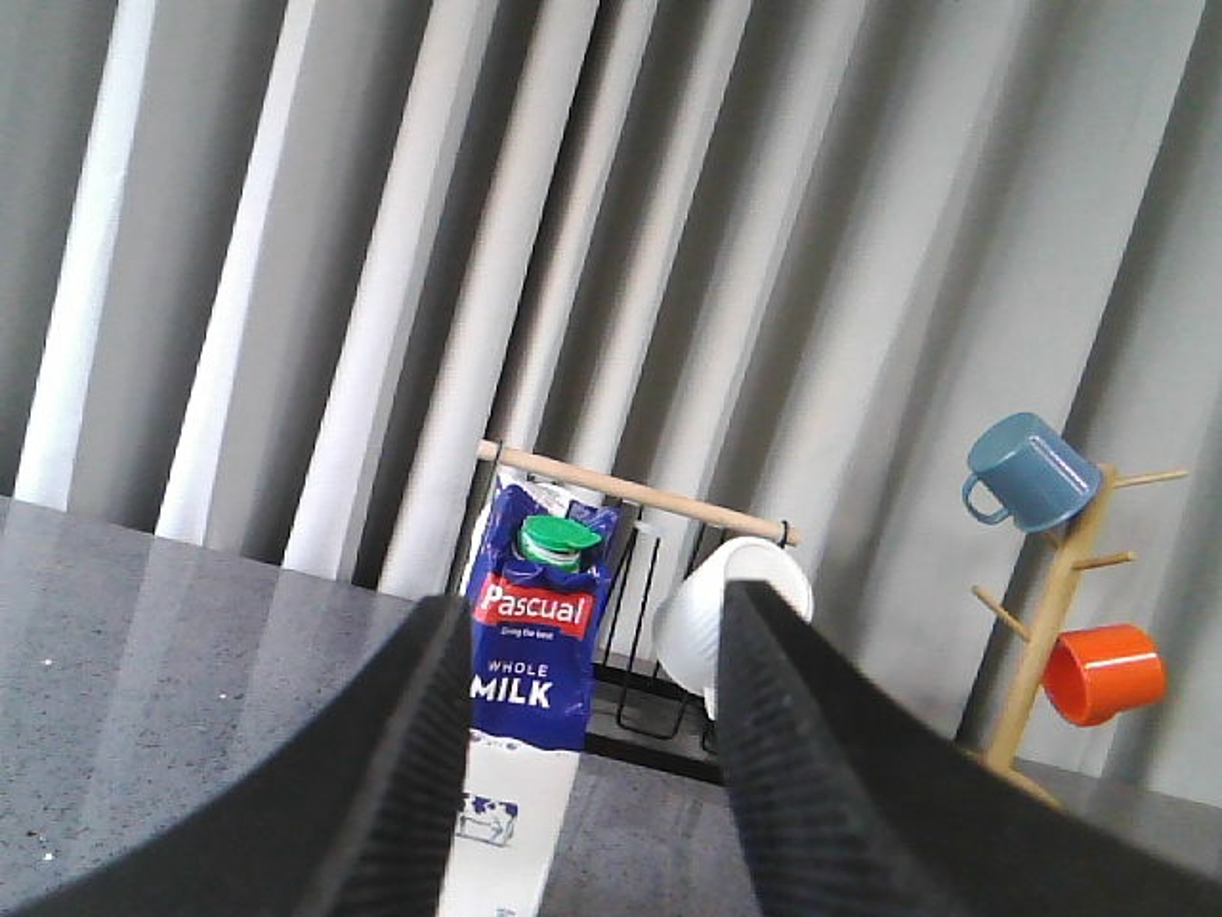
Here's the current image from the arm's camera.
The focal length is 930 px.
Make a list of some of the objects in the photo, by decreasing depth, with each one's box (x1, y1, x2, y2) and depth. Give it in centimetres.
wooden mug tree: [972, 464, 1188, 804], 75.3 cm
orange mug: [1043, 623, 1167, 726], 74.1 cm
blue mug: [962, 413, 1102, 533], 73.6 cm
black wire dish rack: [479, 441, 796, 783], 70.5 cm
white mug: [653, 537, 813, 718], 64.0 cm

